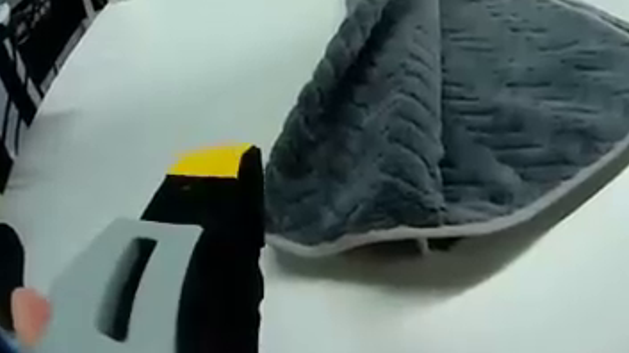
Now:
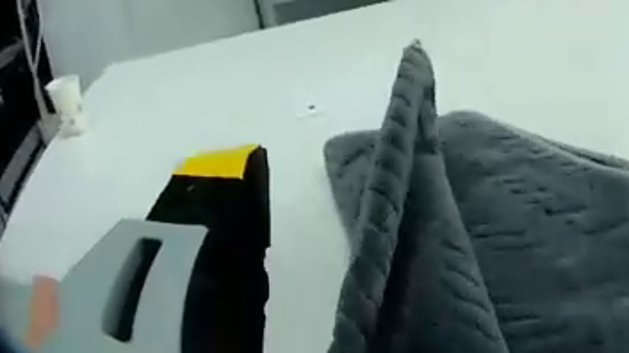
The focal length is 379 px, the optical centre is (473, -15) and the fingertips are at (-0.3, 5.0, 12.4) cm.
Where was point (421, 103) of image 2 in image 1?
out of view
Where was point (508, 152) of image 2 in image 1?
out of view
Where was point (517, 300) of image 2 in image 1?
[465, 86]
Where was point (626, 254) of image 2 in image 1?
[566, 68]
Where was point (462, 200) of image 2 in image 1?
[446, 14]
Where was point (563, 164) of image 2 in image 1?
[539, 1]
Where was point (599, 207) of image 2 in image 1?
[556, 33]
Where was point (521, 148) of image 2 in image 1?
out of view
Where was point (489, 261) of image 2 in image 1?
[452, 55]
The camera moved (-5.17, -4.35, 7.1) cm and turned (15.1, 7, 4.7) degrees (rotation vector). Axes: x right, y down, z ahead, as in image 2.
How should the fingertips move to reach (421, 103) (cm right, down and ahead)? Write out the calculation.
Same point in image 1: out of view, so can't triangulate
Estimated depth ~ 26.0 cm
Right of the camera ~ -3.8 cm
Down from the camera ~ 8.5 cm
From the fingertips = (right, down, depth) - fingertips = (-3.8, 8.5, 26.0) - (-0.3, 5.0, 12.4) = (-3.5, 3.5, 13.6) cm
Between the fingers? no
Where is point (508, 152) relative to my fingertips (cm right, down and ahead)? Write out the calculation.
Same point in image 1: out of view, so can't triangulate
Estimated depth ~ 32.4 cm
Right of the camera ~ 3.2 cm
Down from the camera ~ 15.4 cm
From the fingertips = (right, down, depth) - fingertips = (3.2, 15.4, 32.4) - (-0.3, 5.0, 12.4) = (3.5, 10.4, 20.0) cm
Between the fingers? no
